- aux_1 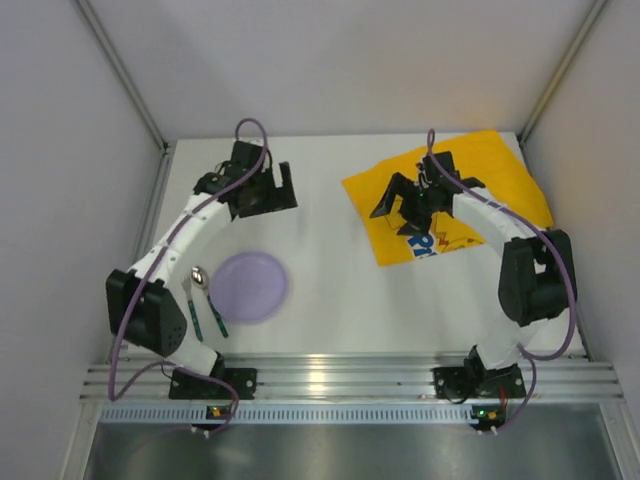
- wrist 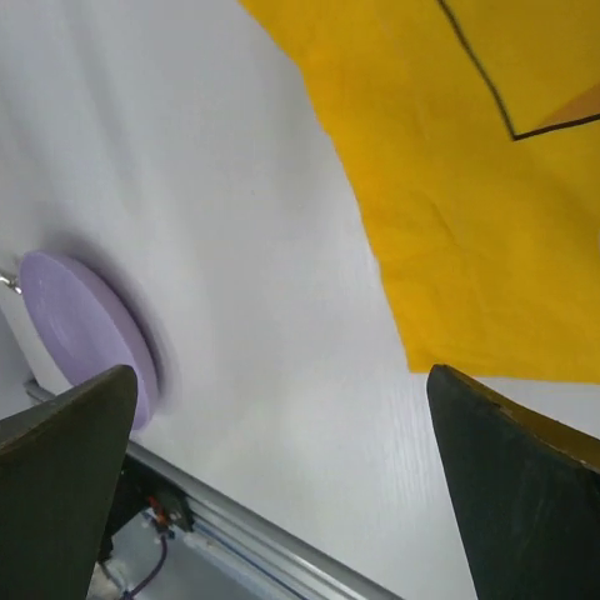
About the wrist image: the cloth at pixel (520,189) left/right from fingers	right: 3.4 inches
